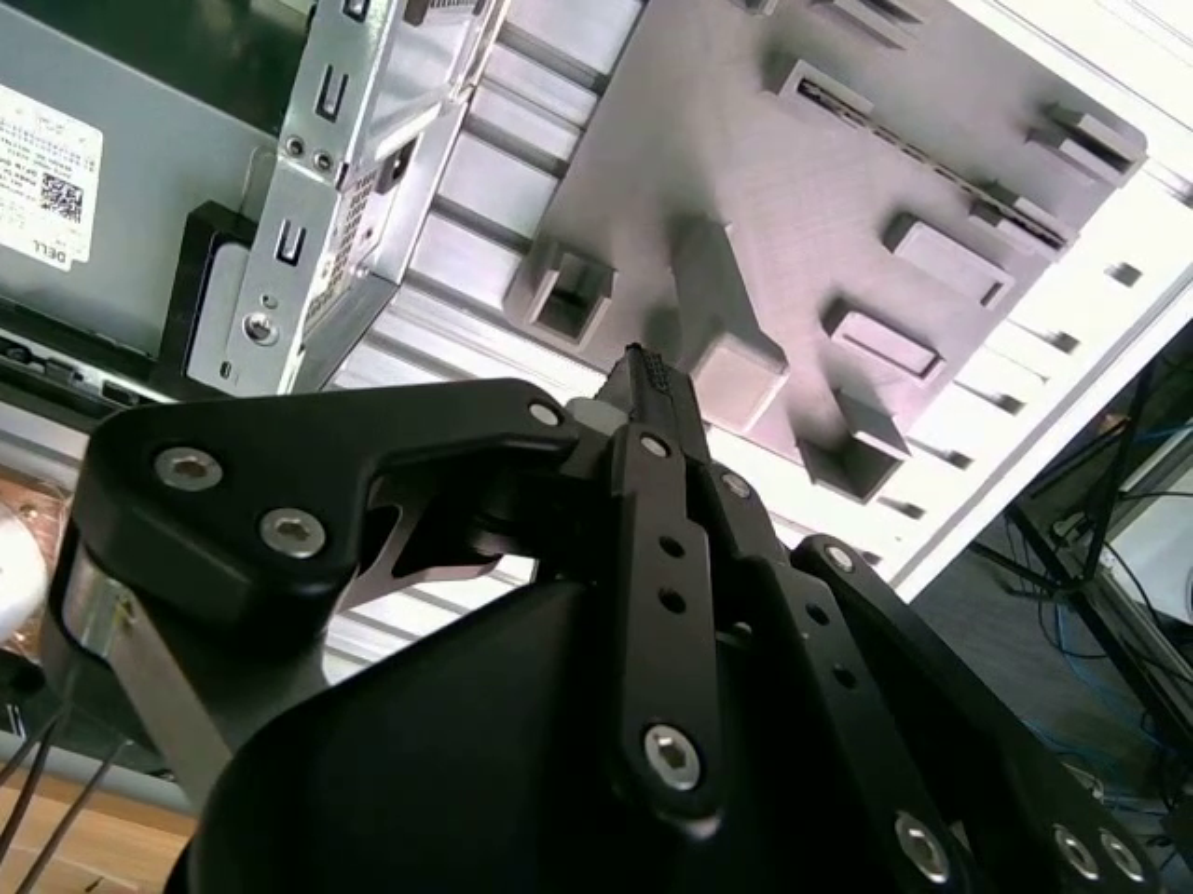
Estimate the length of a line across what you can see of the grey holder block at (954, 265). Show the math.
True size ≈ 6.1 cm
Opposite edges: (892, 228), (1004, 295)
Size in the image = √((1004 − 892)² + (295 − 228)²) = 131 px
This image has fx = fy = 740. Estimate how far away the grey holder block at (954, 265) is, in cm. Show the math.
Depth = focal length × true size ÷ size in the image = 740 × 6.1 ÷ 131 = 34.5 cm
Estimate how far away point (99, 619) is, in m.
0.079
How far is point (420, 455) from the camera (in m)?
0.096
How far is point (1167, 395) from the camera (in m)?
1.201
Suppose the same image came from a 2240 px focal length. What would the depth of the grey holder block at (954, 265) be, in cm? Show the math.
Depth = focal length × true size ÷ size in the image = 2240 × 6.1 ÷ 131 = 104.3 cm
